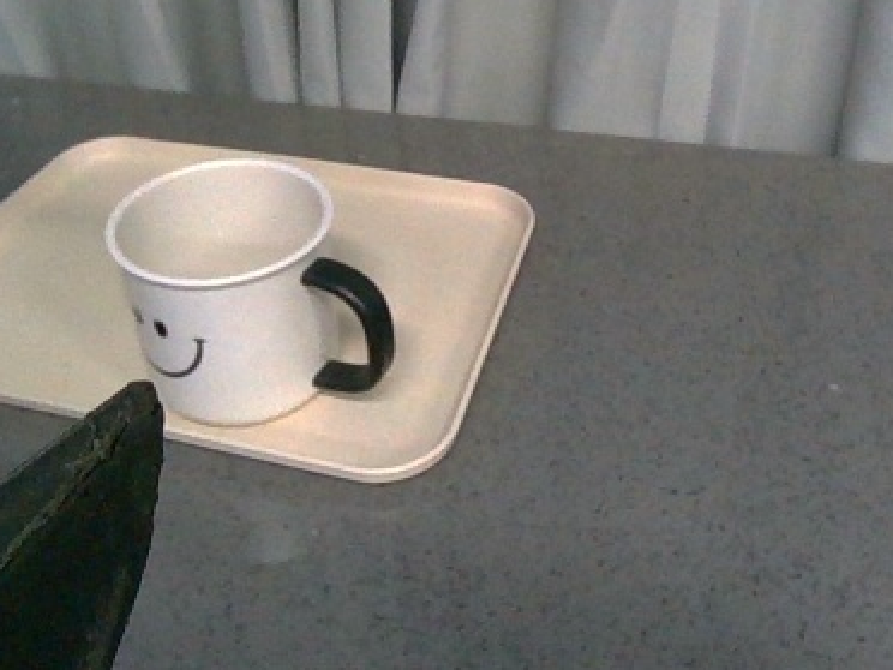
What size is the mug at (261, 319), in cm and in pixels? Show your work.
Physical span ≈ 12.2 cm
Edge pixels: (210, 161), (291, 410)
Apparent span = √((291 - 210)² + (410 - 161)²) = 262 px
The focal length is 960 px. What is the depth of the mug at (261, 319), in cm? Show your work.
Distance = focal length × physical span / apparent span = 960 × 12.2 / 262 = 44.7 cm
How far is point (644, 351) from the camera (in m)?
0.47
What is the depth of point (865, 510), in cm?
38.3
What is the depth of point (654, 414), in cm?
43.1
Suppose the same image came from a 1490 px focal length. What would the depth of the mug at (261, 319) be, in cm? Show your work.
Distance = focal length × physical span / apparent span = 1490 × 12.2 / 262 = 69.4 cm
